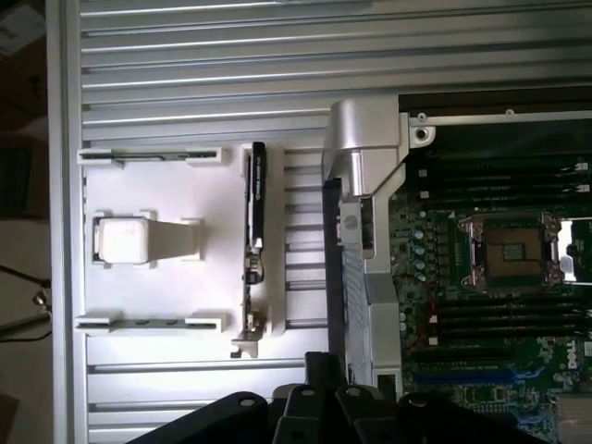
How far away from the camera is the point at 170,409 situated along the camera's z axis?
37.6 centimetres

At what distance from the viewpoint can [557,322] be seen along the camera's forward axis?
34.6cm

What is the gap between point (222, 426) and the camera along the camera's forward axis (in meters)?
0.091

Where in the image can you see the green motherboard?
[481, 389]

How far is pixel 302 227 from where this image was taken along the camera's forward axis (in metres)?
0.381

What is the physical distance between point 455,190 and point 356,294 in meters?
0.174

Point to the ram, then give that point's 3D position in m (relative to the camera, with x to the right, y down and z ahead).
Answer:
[256, 242], at (-0.032, 0.014, 0.301)

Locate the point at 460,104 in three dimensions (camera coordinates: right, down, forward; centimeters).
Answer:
(9.4, -7.0, 20.7)

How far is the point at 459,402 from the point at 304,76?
1.193ft

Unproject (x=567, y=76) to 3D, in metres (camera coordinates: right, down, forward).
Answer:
(0.276, -0.152, 0.365)

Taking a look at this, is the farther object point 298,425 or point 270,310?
point 270,310

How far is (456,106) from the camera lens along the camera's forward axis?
0.679 ft

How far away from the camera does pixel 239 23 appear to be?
1.278 feet

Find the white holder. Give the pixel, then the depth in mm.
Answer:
[190, 278], 371 mm

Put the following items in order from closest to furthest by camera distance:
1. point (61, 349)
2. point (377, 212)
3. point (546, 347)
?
1. point (377, 212)
2. point (546, 347)
3. point (61, 349)

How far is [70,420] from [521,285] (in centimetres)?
48.3

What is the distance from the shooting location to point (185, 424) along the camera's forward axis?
8.9cm

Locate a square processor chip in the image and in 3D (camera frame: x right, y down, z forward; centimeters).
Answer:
(121, 239), at (-11.1, 0.8, 23.1)

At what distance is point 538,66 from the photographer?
0.368 m

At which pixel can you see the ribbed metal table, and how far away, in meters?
(232, 55), 0.389 meters

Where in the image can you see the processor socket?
[518,248]

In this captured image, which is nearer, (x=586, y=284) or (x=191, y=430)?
(x=191, y=430)

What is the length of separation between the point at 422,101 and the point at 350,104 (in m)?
0.041
